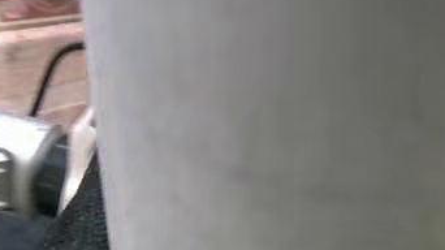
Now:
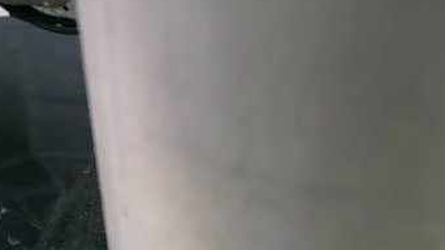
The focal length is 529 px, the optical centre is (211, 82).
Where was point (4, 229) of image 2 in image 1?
out of view
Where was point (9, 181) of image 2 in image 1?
out of view
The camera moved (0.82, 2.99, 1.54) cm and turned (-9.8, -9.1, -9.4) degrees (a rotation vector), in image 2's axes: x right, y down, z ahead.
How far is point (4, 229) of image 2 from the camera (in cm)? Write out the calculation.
In image 1: out of view, so can't triangulate
Estimated depth ≈ 27.2 cm
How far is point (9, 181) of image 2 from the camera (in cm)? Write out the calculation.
In image 1: out of view, so can't triangulate
Estimated depth ≈ 29.9 cm
